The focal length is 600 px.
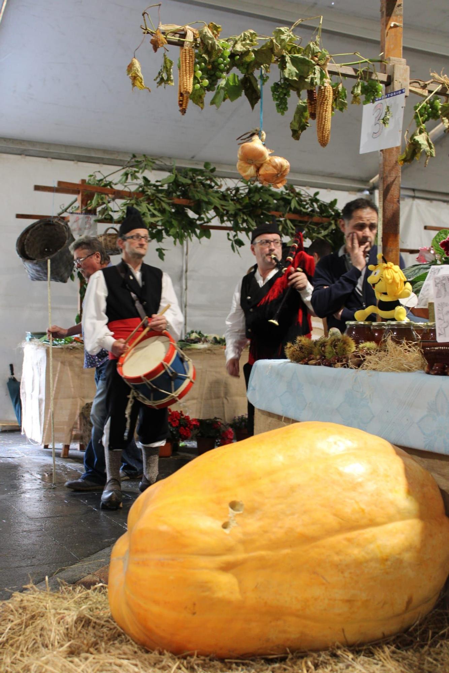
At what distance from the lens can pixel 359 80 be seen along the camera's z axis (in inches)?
99.5

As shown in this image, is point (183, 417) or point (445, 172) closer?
point (183, 417)

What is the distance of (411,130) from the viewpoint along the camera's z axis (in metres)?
7.04

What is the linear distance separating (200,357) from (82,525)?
273 cm

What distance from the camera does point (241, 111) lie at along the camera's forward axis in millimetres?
6703

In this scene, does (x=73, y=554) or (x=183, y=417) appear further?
(x=183, y=417)

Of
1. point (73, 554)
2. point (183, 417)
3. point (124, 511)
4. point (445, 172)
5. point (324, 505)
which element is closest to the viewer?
point (324, 505)

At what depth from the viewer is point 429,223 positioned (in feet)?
29.3

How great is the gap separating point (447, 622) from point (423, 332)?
33.4 inches

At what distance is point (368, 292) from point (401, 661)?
6.07ft

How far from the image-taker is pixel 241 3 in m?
5.23

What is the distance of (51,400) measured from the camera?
4.82 meters

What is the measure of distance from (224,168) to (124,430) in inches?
197

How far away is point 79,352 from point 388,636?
4.59m

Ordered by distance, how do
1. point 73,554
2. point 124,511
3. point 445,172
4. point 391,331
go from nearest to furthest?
point 391,331, point 73,554, point 124,511, point 445,172

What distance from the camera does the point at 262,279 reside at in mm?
3900

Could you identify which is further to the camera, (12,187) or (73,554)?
(12,187)

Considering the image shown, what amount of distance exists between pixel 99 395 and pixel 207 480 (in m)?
2.95

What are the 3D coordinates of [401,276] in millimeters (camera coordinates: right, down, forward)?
(569, -192, 1935)

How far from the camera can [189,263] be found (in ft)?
26.5

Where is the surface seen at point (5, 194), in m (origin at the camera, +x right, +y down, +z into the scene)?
(-2.64, -1.71, 7.23)

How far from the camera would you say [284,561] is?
3.58ft

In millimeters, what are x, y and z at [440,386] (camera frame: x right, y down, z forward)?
(495, 114, 1379)
